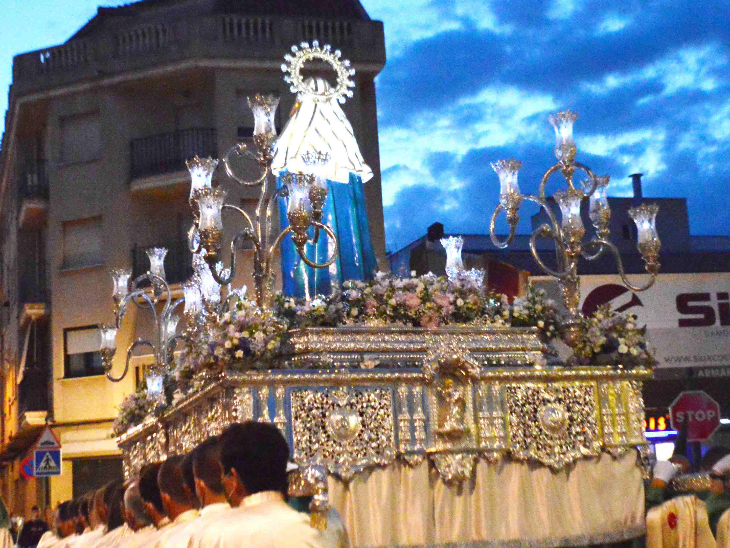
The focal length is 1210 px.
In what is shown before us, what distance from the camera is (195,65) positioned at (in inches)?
1063

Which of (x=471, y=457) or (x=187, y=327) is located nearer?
(x=471, y=457)

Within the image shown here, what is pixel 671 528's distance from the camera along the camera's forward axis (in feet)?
22.5

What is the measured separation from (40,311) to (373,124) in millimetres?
8888

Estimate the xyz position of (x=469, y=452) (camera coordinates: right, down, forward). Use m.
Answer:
(0.60, 1.03, 7.03)

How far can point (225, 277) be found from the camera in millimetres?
7802

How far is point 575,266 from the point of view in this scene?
779 cm

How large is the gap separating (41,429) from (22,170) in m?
6.91

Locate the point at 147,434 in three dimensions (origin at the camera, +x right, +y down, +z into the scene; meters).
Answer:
(-1.70, 1.25, 9.45)

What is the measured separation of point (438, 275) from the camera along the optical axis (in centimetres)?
829

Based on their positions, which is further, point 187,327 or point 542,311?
point 187,327

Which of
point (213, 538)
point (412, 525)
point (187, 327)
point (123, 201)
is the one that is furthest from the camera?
point (123, 201)

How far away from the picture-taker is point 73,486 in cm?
2688

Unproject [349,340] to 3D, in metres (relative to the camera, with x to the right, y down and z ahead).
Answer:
(-0.09, 0.39, 7.20)

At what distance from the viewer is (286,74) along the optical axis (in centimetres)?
917

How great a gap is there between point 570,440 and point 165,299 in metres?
4.01

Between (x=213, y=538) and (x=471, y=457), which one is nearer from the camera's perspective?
(x=213, y=538)

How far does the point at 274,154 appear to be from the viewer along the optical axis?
8.91m

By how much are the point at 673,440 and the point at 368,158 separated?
409 inches

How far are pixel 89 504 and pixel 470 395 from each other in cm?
420

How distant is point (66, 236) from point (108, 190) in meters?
1.67

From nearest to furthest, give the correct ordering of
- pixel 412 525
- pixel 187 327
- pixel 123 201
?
pixel 412 525 < pixel 187 327 < pixel 123 201

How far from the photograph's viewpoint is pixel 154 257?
1013 cm
